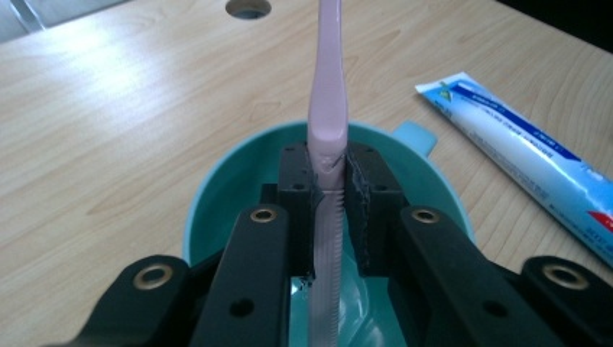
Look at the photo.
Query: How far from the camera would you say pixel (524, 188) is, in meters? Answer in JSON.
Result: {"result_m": 0.224}
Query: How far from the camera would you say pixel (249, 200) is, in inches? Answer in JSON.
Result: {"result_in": 4.5}
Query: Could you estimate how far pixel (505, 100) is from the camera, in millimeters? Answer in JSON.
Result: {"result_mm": 282}
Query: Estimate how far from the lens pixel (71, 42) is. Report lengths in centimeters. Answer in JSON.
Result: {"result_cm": 28.1}
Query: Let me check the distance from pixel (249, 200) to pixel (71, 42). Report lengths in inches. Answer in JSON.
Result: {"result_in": 11.2}
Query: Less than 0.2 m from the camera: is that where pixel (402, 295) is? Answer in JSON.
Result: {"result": true}
